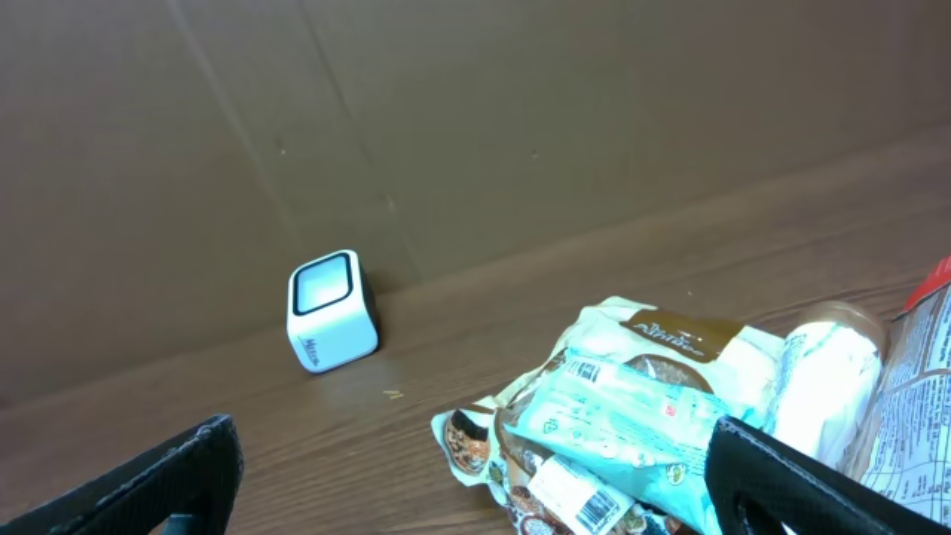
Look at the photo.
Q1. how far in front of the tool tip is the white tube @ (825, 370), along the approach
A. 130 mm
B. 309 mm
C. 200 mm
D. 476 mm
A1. A. 130 mm

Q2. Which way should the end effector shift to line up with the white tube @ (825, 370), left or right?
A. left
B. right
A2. B. right

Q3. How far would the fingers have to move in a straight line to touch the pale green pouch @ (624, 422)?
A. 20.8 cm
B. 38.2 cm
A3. A. 20.8 cm

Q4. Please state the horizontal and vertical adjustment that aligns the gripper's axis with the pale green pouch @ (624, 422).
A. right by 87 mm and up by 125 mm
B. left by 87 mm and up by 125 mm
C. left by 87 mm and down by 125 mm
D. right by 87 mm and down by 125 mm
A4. D. right by 87 mm and down by 125 mm

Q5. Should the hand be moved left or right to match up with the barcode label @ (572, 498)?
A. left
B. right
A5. B. right

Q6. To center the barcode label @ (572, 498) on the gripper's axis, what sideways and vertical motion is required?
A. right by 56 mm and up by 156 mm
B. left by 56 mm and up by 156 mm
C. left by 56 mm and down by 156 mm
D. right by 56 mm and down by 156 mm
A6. D. right by 56 mm and down by 156 mm

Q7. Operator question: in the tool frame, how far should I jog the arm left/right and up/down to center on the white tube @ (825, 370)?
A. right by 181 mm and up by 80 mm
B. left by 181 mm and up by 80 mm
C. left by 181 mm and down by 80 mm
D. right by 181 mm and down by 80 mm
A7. D. right by 181 mm and down by 80 mm

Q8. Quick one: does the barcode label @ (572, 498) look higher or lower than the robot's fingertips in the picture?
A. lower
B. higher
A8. A. lower

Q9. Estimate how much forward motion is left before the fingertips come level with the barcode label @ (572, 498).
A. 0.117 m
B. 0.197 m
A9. A. 0.117 m

